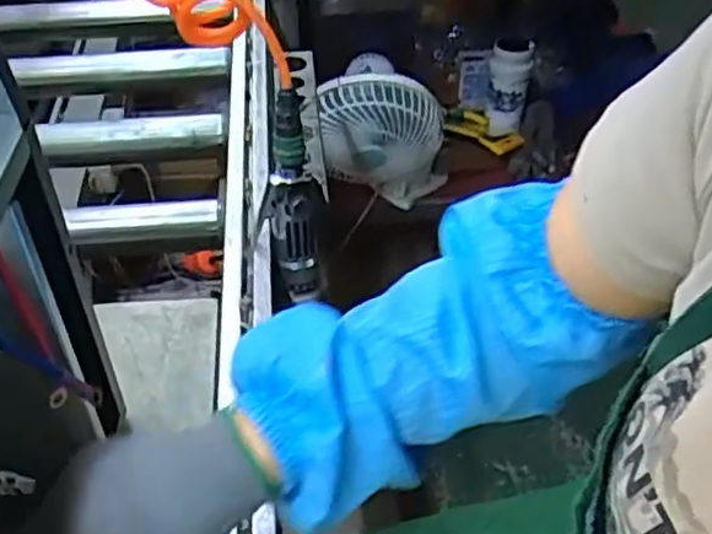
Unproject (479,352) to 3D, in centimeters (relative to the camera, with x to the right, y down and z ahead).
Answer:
(6.1, 4.2, 39.2)

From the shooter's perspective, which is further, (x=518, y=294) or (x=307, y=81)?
(x=307, y=81)

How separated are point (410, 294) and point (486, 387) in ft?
0.207

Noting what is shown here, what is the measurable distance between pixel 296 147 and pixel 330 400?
0.302 metres

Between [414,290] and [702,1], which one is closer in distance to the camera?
[414,290]

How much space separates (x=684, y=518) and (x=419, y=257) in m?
1.082

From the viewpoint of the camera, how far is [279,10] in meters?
1.049

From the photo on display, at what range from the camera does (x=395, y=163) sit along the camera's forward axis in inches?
44.98

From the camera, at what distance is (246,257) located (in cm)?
66.5

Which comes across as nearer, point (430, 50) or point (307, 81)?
point (307, 81)

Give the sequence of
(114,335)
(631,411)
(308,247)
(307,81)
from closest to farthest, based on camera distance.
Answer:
(631,411)
(114,335)
(308,247)
(307,81)

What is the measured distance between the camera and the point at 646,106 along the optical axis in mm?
329

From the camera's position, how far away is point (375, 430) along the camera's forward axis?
38.6cm

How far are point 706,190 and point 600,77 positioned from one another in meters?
1.201

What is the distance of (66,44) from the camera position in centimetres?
104.5

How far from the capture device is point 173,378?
55.9 cm

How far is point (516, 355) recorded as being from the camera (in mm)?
390

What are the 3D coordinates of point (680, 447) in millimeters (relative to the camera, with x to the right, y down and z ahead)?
(108, 60, 270)

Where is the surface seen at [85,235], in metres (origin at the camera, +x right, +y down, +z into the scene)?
(-0.252, -0.030, 0.707)

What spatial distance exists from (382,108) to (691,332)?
0.818 metres

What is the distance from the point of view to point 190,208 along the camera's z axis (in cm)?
72.1

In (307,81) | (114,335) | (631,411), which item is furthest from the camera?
(307,81)

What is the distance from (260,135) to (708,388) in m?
0.565
